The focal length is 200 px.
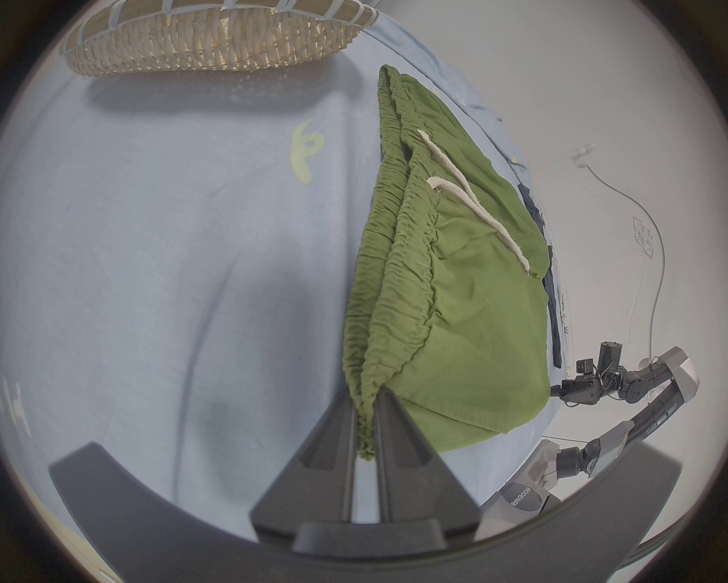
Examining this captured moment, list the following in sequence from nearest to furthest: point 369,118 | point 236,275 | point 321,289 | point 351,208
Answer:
point 236,275, point 321,289, point 351,208, point 369,118

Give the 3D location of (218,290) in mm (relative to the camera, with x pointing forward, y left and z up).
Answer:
(66, 57, 0)

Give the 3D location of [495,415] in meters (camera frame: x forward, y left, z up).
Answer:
(0.127, -0.108, -0.103)

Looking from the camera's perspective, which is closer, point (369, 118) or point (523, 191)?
point (369, 118)

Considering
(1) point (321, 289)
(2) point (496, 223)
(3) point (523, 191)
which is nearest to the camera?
(1) point (321, 289)

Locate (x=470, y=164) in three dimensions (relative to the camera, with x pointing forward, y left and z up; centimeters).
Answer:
(16.4, -10.8, 13.0)

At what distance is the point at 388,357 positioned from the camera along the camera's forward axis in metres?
0.083

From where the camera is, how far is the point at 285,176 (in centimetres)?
9.1

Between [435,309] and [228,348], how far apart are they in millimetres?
96

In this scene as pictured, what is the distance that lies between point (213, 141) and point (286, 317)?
0.329ft

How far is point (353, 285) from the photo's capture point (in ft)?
0.314

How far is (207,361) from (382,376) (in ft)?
0.232

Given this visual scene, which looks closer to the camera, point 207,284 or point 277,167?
point 207,284

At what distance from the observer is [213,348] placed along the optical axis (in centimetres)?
6.0

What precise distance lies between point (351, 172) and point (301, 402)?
0.441 ft

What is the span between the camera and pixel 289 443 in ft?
0.218

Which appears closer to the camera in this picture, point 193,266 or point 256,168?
point 193,266

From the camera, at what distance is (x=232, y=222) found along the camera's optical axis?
73mm

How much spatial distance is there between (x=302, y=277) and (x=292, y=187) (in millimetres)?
49

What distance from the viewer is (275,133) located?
91 mm

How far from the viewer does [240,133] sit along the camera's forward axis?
0.079 meters

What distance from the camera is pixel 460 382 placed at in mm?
114

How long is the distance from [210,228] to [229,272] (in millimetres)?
21
